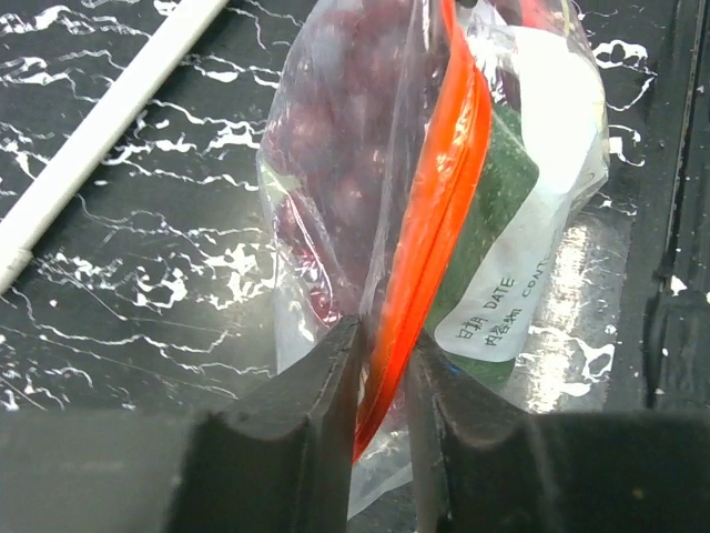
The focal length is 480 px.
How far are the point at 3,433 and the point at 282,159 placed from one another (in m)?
0.14

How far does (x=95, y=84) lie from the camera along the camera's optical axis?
43.0 centimetres

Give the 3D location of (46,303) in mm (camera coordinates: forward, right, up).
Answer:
(390, -241, -29)

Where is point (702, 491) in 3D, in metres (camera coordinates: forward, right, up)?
(0.029, 0.022, -0.014)

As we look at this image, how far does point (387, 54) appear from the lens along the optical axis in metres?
0.13

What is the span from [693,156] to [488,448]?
385 millimetres

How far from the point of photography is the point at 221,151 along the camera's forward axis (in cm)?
39.4

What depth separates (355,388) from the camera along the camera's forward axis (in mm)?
123

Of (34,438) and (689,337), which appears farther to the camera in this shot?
(689,337)

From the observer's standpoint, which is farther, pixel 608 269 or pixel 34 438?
pixel 608 269

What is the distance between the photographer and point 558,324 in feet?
1.05

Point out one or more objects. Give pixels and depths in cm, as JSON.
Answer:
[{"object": "green cucumber", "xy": [497, 189], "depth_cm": 11.4}]

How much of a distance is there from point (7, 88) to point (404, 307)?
494 mm

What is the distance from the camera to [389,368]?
113 millimetres

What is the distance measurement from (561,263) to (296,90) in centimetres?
24.5

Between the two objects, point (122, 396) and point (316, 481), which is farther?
point (122, 396)

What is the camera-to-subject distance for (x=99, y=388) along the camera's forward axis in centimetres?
36.6

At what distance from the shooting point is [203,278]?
37.1 centimetres
